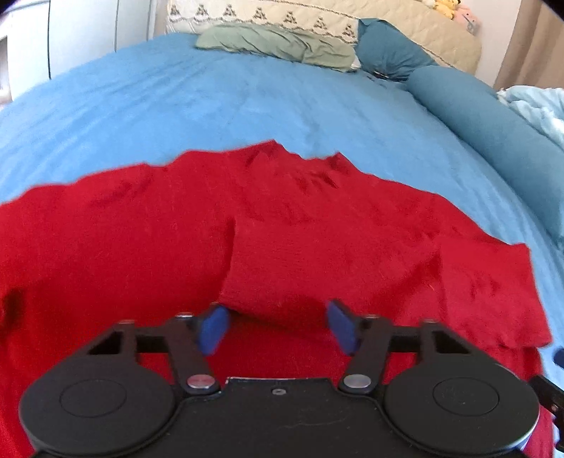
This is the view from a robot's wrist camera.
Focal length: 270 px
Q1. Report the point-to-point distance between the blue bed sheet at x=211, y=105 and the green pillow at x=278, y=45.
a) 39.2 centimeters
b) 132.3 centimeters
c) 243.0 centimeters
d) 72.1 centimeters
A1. d

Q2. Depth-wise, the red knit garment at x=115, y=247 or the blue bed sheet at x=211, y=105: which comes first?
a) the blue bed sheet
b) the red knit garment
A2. b

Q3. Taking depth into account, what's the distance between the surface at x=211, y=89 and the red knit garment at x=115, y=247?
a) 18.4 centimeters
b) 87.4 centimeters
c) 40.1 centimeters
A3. c

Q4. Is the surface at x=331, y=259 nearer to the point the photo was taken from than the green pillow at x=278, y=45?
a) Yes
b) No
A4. a

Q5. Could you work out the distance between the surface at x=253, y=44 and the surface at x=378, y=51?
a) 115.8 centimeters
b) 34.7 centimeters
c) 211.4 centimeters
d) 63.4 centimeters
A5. d

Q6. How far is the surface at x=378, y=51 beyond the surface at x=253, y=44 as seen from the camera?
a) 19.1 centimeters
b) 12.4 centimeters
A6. a

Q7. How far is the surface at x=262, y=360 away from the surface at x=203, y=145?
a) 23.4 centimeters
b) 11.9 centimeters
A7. a

